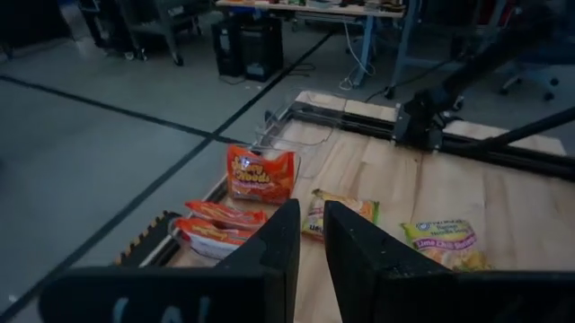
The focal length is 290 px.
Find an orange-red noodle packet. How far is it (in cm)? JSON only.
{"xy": [260, 178], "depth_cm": 58.5}
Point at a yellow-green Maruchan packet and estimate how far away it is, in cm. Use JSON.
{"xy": [444, 239], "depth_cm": 49.8}
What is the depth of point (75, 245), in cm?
153.4
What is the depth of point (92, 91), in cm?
296.9
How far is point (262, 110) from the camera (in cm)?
262.9
